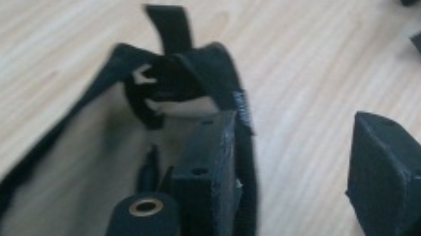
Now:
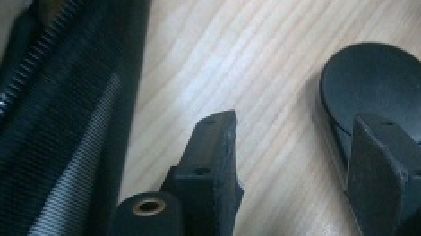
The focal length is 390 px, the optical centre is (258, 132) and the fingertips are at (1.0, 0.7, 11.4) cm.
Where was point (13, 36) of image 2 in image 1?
[140, 182]
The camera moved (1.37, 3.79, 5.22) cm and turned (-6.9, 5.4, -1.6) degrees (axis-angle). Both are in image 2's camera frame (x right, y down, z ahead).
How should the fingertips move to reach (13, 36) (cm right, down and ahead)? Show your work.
Same point in image 1: (140, 182)
Lens distortion: small
With the camera's turn undone = (140, 182) rotated by (6.9, -5.4, 1.6) degrees = (99, 132)
Parallax in y = 132 − 36 = 96 px
Pixels from centre = 132 − 132 = 0 px
Depth = (focal length × move down − pixels from centre × move ahead) ÷ parallax = (390 × 3.79 − 0 × 5.22) ÷ 96 = (1478.1 − 0) ÷ 96 = 1478.1 ÷ 96 = 15.4 cm
Right of the camera = (x − centre x) × depth ÷ focal length = (13 − 258) × 15.4 ÷ 390 = -9.7 cm
Down from the camera = (y − centre y) × depth ÷ focal length = (36 − 132) × 15.4 ÷ 390 = -3.8 cm
From the fingertips = (right, down, depth) − fingertips = (-9.7, -3.8, 15.4) − (1.0, 0.7, 11.4) = (-10.7, -4.5, 4.0) cm
If I closed now, would that point be between the fingertips? no
